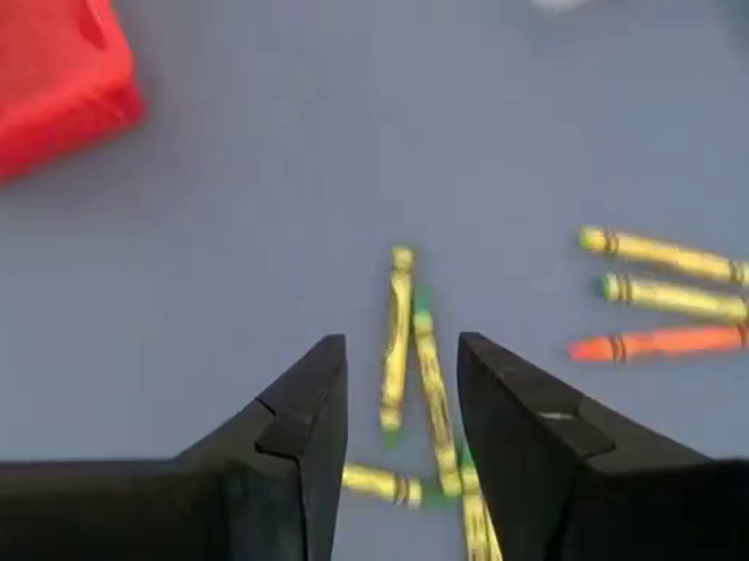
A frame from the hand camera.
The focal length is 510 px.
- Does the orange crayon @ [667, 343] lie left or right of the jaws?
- Right
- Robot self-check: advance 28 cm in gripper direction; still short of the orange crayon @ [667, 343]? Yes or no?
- No
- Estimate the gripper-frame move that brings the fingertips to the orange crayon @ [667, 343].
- 13.5 cm right, then 5.6 cm down, then 11.1 cm forward
